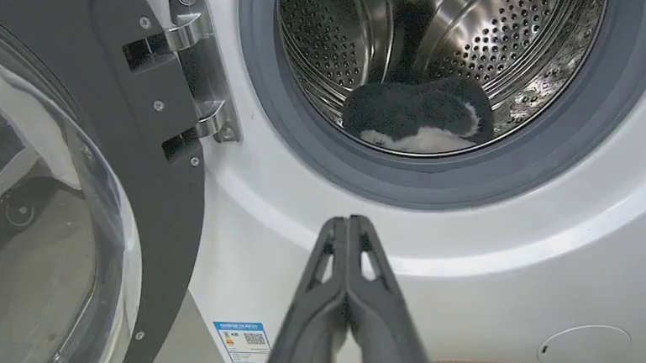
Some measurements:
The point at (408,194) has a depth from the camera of 41.8 cm.
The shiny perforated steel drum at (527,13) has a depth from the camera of 61.8 cm.
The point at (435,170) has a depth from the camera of 45.6 cm.
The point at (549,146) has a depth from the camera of 37.8 cm.
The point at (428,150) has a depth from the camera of 53.3 cm.
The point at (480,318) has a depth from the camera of 48.1 cm.
